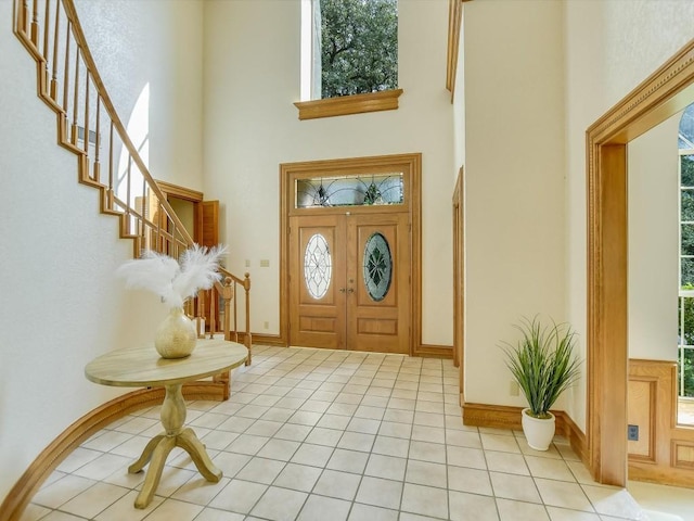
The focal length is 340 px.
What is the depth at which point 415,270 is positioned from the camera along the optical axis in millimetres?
4582

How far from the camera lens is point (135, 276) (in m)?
1.92

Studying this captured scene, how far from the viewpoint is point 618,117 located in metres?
1.76

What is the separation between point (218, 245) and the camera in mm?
5180

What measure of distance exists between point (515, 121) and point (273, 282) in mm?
3794

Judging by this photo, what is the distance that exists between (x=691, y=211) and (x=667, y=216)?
44.7 inches

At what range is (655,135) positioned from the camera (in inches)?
97.3

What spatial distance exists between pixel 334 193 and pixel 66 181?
10.8 feet

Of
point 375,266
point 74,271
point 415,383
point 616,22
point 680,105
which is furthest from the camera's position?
point 375,266

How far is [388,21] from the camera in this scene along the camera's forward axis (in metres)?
5.12

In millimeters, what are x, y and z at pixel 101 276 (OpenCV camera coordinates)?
(-1828, 117, 2523)

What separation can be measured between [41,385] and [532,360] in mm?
3079

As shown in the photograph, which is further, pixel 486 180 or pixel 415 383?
pixel 415 383

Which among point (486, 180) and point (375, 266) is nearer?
point (486, 180)

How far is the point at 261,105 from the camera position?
523 centimetres

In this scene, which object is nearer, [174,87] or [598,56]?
[598,56]

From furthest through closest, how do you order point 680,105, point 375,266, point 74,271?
point 375,266 → point 74,271 → point 680,105

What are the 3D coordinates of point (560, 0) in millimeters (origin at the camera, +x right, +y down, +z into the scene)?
(1581, -1927, 2516)

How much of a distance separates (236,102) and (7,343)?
15.3 feet

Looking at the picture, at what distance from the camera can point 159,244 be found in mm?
3246

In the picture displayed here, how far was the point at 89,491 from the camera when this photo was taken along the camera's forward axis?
187 cm

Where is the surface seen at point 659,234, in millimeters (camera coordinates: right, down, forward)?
(2311, -188, 2504)

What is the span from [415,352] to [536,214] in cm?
262
